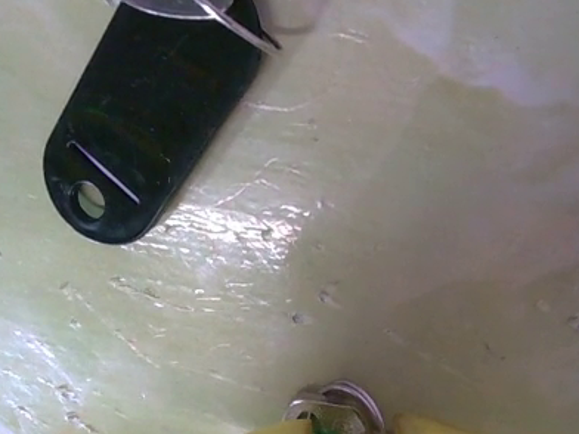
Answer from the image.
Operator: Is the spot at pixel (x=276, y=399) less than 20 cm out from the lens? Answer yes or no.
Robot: Yes.
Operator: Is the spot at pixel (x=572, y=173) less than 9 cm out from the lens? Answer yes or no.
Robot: Yes.
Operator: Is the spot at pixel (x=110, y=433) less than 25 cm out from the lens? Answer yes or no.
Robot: Yes.
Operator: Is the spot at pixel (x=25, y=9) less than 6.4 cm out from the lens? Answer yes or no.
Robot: No.
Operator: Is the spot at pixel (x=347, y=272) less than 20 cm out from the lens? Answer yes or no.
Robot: Yes.
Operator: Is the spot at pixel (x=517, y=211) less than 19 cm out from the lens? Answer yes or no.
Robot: Yes.
